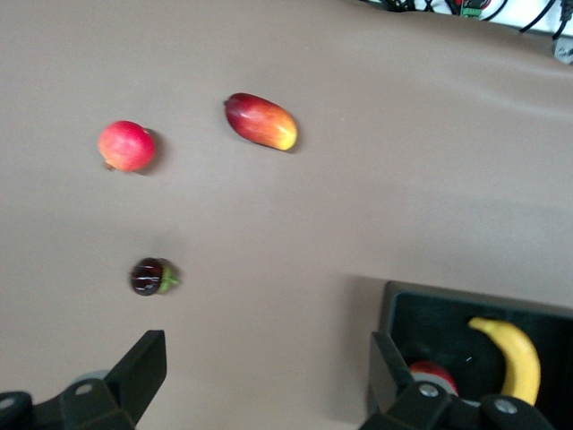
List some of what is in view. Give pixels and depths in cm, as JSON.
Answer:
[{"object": "box", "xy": [465, 296], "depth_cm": 55.5}]

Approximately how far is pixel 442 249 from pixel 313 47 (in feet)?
1.263

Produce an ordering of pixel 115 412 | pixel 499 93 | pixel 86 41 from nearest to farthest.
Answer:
pixel 115 412, pixel 499 93, pixel 86 41

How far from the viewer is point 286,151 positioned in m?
0.569

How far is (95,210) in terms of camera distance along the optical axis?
1.981 ft

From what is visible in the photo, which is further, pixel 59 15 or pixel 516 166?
pixel 59 15

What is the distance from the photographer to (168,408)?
2.007 ft

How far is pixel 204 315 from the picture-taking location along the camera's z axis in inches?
23.46

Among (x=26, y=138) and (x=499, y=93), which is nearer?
(x=499, y=93)

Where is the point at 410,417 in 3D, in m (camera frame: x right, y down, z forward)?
(0.032, 0.052, 0.090)

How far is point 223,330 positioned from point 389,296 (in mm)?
282

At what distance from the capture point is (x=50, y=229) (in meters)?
0.613

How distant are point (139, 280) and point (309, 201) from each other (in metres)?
0.301

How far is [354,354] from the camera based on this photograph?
1.892 feet

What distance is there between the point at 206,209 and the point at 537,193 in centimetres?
53.0

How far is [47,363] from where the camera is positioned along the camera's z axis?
629mm

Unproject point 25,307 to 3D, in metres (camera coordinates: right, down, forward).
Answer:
(-0.480, 0.162, 0.626)

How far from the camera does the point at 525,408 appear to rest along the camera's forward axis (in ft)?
0.311
